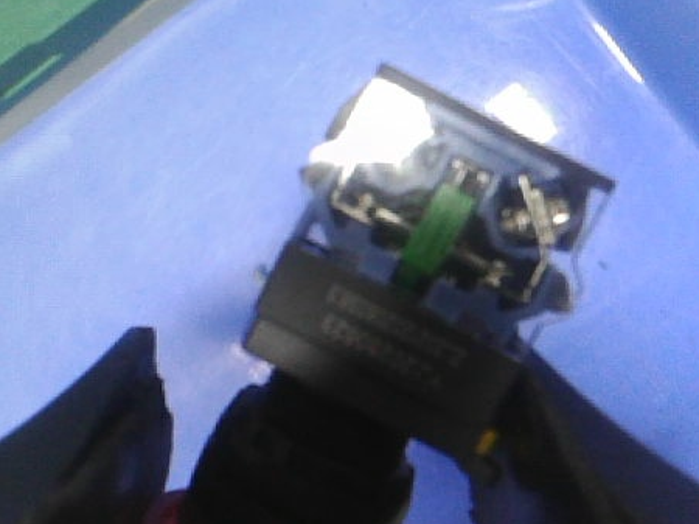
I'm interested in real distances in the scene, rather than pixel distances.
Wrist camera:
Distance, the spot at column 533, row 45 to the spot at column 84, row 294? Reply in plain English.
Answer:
It's about 13.7 cm.
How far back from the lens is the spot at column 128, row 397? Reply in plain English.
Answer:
The depth is 10.3 cm.
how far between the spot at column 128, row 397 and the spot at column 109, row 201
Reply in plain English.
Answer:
About 11.4 cm, straight-line.
